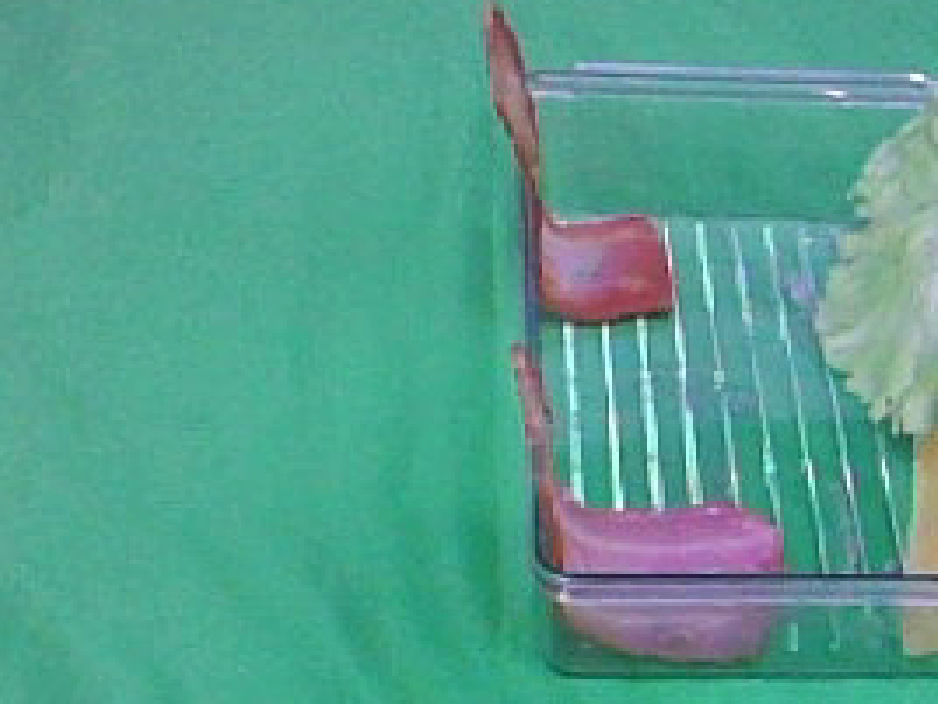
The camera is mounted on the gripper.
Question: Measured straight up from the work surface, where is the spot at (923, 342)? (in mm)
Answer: 24 millimeters

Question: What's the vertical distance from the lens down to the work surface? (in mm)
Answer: 374 millimeters

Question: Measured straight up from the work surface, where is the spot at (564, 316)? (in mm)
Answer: 0 millimeters

